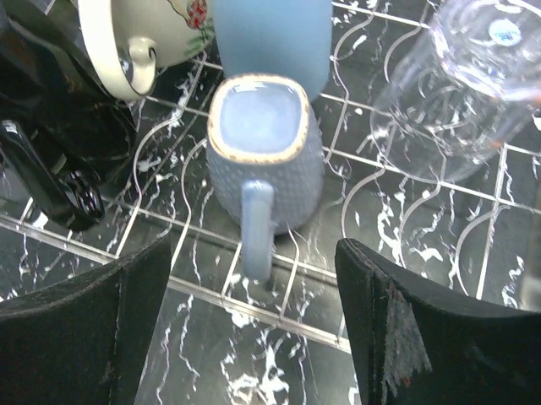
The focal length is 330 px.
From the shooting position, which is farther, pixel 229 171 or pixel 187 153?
pixel 187 153

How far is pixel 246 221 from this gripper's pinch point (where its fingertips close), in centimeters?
1.1

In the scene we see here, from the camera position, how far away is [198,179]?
28.1cm

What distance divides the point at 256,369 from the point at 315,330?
0.171 ft

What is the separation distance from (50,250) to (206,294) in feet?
0.450

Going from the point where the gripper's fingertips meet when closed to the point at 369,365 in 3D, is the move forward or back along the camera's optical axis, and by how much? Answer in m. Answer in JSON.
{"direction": "back", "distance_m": 0.046}

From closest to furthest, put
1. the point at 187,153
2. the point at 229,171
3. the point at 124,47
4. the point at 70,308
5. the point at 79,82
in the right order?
the point at 70,308 → the point at 229,171 → the point at 79,82 → the point at 124,47 → the point at 187,153

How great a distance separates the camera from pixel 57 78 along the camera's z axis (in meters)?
0.166

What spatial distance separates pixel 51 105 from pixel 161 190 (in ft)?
0.393

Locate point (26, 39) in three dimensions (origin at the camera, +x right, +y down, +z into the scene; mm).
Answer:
(-108, -74, 146)

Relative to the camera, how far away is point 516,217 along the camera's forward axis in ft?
0.850

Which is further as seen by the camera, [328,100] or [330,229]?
[328,100]

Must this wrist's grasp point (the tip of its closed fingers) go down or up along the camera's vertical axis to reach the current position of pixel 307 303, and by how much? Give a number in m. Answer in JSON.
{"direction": "down", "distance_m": 0.057}

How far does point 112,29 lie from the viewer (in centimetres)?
16.8

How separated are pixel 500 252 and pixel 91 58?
30.4 cm

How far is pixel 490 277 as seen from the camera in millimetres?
249

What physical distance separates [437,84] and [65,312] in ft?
0.588

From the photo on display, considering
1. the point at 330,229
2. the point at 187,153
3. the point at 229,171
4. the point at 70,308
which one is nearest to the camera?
the point at 70,308

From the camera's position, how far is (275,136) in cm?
13.9

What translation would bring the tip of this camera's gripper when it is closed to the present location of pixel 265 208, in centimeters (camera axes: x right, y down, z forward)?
(0.5, -1.5, 0.2)

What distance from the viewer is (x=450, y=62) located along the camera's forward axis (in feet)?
0.499

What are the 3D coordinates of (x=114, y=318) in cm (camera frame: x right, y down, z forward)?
(-4.3, 3.1, 9.1)

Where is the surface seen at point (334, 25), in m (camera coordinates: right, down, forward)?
(0.060, -0.170, 0.311)

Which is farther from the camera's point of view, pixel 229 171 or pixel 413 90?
pixel 413 90

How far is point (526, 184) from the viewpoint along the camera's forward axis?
0.870 ft

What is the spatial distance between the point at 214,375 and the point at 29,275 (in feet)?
0.563

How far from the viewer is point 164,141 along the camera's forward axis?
291 mm
